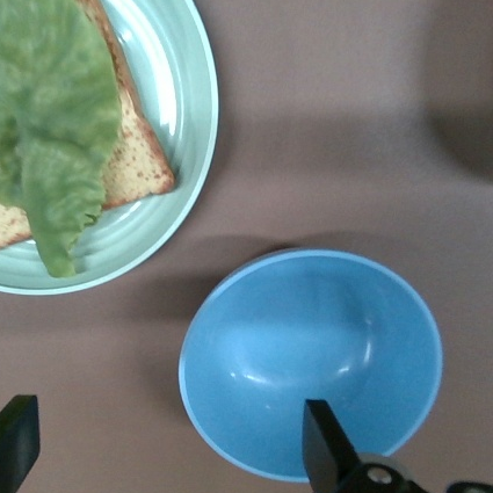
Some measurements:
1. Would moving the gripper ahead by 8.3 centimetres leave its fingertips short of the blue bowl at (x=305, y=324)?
Yes
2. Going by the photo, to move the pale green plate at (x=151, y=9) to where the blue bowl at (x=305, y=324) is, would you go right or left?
right
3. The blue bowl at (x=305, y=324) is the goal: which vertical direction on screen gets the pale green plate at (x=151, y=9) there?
down
